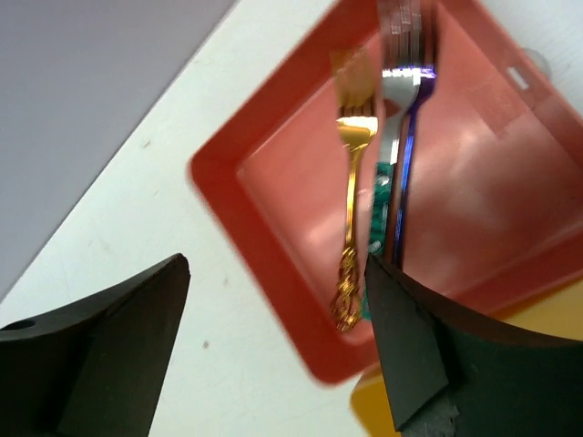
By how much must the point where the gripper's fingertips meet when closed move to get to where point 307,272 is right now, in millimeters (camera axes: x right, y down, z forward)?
(19, 23, 142)

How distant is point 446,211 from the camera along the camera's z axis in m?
0.239

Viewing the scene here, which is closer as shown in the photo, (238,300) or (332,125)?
(332,125)

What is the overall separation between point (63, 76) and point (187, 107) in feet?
0.321

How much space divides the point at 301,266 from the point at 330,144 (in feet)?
0.328

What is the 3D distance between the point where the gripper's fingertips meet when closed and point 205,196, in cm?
12.9

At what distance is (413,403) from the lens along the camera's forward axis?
9.3 centimetres

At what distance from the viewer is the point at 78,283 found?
43.7 cm

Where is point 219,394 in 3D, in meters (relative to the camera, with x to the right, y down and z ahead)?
(-0.072, 0.171, 0.355)

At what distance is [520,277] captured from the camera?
202mm

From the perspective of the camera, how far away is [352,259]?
268mm

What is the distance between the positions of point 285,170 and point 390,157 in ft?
0.279

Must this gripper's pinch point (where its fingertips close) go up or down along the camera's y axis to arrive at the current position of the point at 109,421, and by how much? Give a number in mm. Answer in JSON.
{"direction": "down", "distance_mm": 32}

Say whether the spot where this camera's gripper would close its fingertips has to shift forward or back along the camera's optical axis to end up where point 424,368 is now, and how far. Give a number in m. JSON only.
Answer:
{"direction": "back", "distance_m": 0.064}

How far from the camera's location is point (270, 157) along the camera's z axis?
0.962 ft

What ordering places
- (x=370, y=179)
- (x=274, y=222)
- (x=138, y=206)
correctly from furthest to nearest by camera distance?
(x=138, y=206) > (x=274, y=222) > (x=370, y=179)

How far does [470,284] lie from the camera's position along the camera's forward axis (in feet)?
0.776

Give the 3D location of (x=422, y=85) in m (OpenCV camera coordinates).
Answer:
(0.085, -0.090, 0.231)

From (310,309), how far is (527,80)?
0.199 m

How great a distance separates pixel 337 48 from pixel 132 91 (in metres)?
0.193

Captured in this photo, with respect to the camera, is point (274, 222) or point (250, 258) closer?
point (250, 258)

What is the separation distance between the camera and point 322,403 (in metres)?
0.303

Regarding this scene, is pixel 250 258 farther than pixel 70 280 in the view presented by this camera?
No

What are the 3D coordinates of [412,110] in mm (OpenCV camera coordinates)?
(80, -76, 237)

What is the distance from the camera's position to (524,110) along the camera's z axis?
0.693 ft

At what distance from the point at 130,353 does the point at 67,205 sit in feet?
1.284

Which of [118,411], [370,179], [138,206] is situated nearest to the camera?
[118,411]
